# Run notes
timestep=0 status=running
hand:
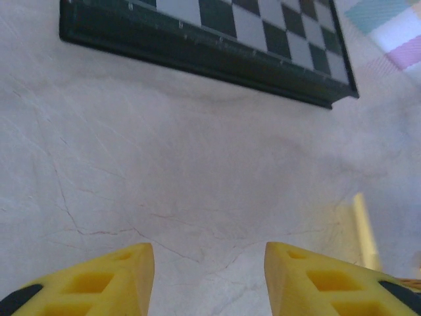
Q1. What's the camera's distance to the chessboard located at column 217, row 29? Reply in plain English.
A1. Roughly 0.223 meters from the viewpoint.

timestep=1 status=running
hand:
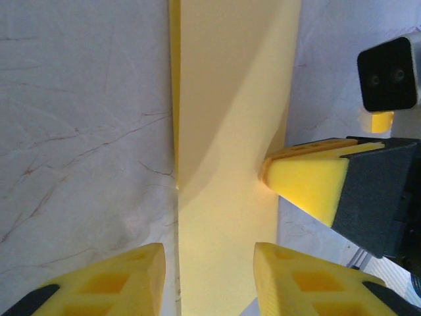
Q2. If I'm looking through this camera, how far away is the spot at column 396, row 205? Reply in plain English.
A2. The depth is 0.128 meters.

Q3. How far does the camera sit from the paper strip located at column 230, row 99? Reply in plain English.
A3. 0.124 meters or so.

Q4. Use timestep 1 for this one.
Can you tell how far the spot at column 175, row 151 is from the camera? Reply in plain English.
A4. 0.106 meters or so.

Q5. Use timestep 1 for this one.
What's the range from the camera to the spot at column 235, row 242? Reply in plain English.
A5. Its depth is about 0.151 meters.

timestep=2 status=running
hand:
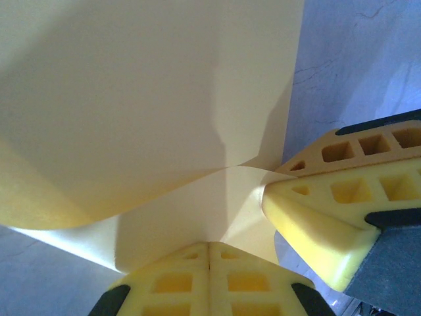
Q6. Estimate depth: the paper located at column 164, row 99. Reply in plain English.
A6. 0.068 meters from the camera.

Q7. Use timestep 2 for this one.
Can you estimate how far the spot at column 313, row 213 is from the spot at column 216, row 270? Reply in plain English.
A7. Close to 0.035 meters.

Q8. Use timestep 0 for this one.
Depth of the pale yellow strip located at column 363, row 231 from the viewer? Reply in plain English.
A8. It's roughly 0.354 meters from the lens.

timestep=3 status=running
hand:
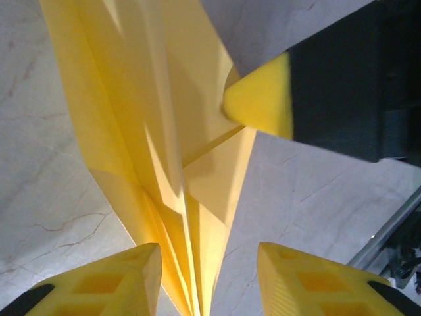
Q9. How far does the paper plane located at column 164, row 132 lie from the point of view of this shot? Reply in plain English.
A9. Approximately 0.110 meters.

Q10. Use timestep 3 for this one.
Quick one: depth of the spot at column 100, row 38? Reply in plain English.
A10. That's 0.106 meters.

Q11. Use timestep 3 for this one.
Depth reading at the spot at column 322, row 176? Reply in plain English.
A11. Maybe 0.220 meters.

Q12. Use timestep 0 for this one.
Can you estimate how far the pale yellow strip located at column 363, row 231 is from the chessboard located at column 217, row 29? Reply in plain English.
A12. Somewhere around 0.324 meters.

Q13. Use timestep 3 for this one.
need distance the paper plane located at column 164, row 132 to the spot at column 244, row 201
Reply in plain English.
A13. About 0.086 meters.

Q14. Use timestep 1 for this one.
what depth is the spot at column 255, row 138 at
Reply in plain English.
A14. I'd say 0.146 meters.

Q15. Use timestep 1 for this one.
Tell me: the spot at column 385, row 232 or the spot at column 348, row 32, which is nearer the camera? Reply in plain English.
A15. the spot at column 385, row 232

